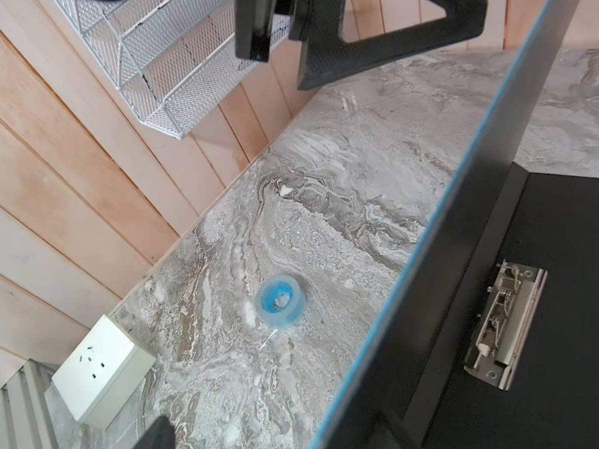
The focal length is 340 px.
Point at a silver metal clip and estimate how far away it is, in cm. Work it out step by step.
Pixel: (496, 344)
Edge pixels: (484, 381), (523, 265)
Apparent size = √((523 − 484)² + (381 − 265)²) = 122 px
Real size ≈ 9.8 cm
Depth = focal length × real size / apparent size = 340 × 9.8 / 122 = 27.3 cm
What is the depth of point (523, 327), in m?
0.250
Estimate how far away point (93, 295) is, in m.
0.525
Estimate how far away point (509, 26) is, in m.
0.458
